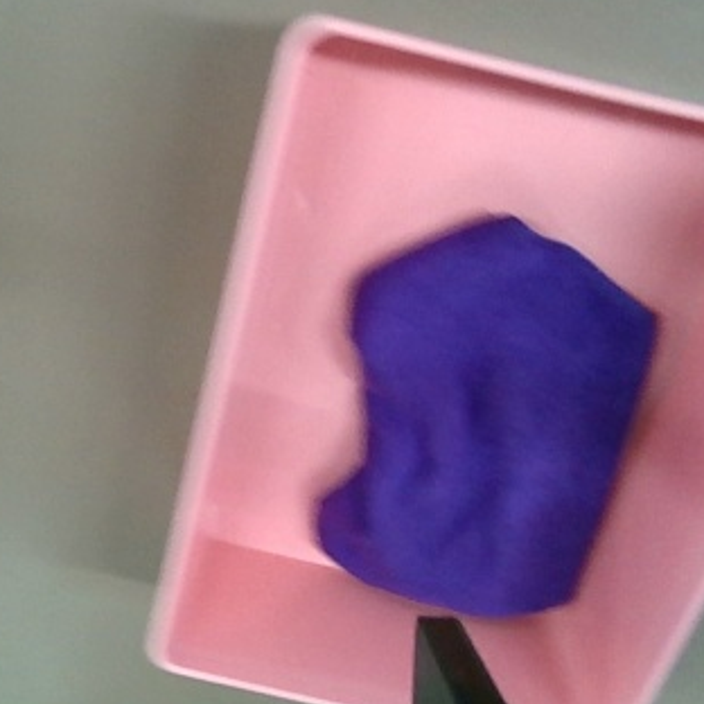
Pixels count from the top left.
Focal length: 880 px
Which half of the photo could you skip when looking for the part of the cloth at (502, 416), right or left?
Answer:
left
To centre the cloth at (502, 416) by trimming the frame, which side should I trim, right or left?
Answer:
left
